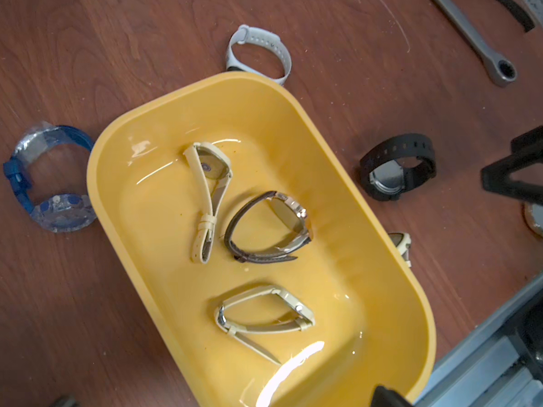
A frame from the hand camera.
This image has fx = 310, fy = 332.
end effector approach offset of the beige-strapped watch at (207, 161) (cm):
19.1
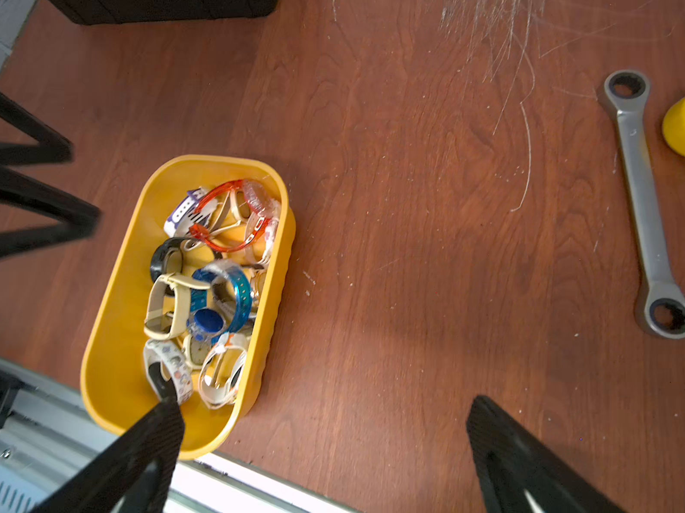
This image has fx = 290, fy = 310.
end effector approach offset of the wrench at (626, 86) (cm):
27.2
